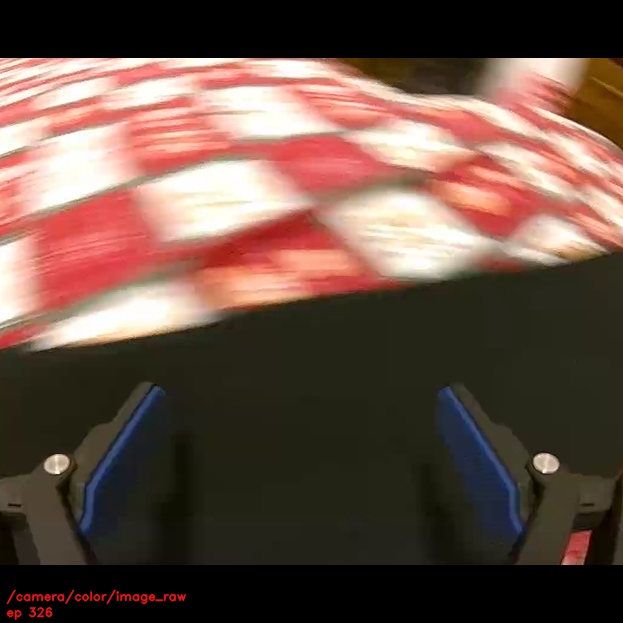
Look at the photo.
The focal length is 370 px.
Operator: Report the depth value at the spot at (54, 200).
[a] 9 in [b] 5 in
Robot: [a] 9 in
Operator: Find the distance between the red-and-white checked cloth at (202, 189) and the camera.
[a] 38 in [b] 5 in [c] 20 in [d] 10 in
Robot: [d] 10 in
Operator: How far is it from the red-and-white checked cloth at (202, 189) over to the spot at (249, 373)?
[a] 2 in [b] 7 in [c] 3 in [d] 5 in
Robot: [b] 7 in
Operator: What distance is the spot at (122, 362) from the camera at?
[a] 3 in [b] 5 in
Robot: [b] 5 in
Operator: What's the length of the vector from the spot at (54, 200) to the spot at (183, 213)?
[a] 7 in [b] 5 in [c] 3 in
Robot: [b] 5 in
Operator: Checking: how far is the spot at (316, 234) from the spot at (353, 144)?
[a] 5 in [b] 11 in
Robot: [a] 5 in
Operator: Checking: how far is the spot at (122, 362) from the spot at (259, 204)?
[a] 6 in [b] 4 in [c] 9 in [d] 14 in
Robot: [a] 6 in
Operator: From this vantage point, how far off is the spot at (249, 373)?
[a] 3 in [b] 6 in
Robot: [b] 6 in
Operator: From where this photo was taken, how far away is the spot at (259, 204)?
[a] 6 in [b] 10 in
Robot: [b] 10 in
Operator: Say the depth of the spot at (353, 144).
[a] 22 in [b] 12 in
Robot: [b] 12 in
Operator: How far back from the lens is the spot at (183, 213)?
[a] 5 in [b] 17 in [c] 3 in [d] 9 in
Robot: [d] 9 in
